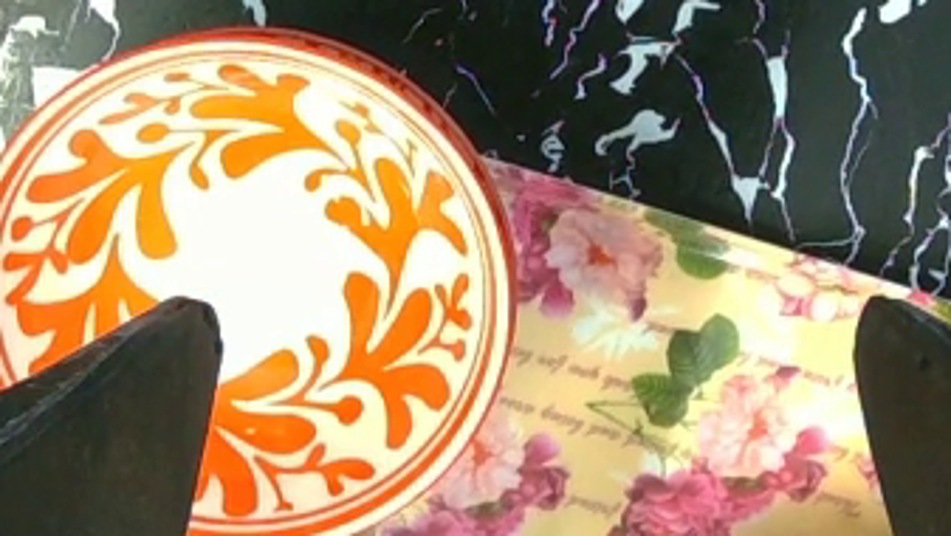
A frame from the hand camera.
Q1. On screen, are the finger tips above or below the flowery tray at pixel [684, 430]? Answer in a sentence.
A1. In the frame, the finger tips are above the flowery tray at pixel [684, 430].

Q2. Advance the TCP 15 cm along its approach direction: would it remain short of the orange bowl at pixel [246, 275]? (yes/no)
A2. No.

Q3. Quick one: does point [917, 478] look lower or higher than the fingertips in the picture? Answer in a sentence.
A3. Point [917, 478] is lower in the picture.

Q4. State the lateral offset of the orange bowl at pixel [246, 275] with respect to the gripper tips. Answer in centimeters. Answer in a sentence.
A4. Relative to the jaws, the side-to-side position of the orange bowl at pixel [246, 275] is 7.5 cm to the left.

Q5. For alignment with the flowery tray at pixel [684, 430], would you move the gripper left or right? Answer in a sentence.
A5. Measured against the claw, the flowery tray at pixel [684, 430] lies right.

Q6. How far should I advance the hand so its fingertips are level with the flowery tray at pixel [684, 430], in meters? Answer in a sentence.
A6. Moving straight along its axis, the tool tip reaches the level of the flowery tray at pixel [684, 430] after 0.072 m.

